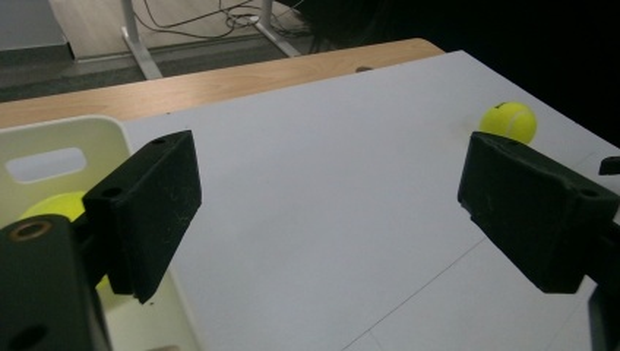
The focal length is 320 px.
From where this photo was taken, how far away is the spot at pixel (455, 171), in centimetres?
Roughly 39.0 cm.
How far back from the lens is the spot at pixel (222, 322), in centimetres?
Roughly 22.7 cm.
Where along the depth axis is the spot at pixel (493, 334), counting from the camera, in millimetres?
Roughly 259 mm.
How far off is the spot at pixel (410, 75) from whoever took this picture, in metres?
Roughly 0.544 m.
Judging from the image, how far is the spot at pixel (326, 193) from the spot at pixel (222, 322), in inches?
Roughly 6.1 in.
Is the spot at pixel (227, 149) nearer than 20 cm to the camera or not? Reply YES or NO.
NO.
